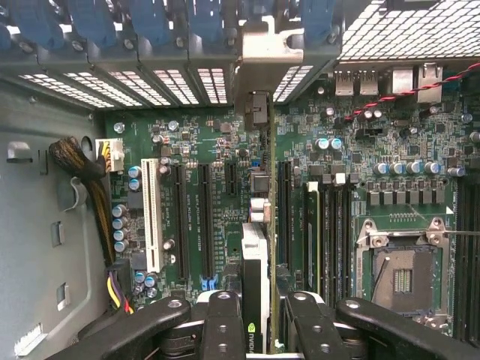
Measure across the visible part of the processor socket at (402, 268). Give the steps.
Physical size ≈ 7.6 cm
Opposite edges: (355, 267), (448, 270)
Size in pixels = √((448 - 355)² + (270 - 267)²) = 93 px
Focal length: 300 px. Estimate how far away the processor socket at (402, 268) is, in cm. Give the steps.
Distance = focal length · physical size / size in pixels = 300 · 7.6 / 93 = 24.5 cm
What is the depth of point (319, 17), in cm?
10.5
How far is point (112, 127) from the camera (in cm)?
22.6
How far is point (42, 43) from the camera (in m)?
0.110
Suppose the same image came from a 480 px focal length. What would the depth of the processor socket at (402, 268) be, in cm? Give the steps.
Distance = focal length · physical size / size in pixels = 480 · 7.6 / 93 = 39.2 cm
